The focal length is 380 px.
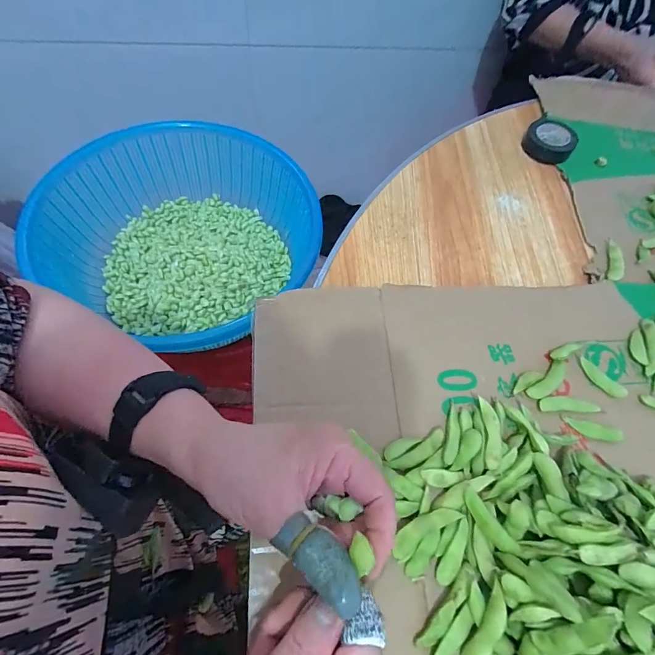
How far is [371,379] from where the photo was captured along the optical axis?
12.65 inches

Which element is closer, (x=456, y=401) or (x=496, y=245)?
(x=456, y=401)

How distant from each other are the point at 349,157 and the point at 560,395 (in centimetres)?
110.3

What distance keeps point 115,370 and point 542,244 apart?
16.89 inches

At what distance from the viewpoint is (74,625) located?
9.73 inches

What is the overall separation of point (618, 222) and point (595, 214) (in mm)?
25

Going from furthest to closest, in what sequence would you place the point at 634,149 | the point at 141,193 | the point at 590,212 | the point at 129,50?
1. the point at 129,50
2. the point at 141,193
3. the point at 634,149
4. the point at 590,212

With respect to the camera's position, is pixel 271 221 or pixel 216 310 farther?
pixel 271 221

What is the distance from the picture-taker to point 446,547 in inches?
10.30

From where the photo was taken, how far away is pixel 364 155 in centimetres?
123.0

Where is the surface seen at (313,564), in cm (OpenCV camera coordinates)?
(-0.7, 11.4, 18.2)

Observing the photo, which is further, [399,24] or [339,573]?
[399,24]

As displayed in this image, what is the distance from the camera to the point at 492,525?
0.257 meters

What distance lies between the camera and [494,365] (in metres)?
0.335

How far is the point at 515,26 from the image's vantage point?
71.3 cm

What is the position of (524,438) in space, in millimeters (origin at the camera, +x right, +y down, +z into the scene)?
(156, 88, 298)

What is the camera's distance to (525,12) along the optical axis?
69.5 centimetres

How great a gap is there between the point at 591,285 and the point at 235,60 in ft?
2.771

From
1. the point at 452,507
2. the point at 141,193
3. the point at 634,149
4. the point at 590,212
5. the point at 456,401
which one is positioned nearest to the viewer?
the point at 452,507

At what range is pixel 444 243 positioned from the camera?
0.406 m

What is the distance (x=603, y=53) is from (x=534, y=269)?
61.0 centimetres

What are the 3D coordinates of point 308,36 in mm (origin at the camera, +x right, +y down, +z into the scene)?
(-57, -877, 1136)
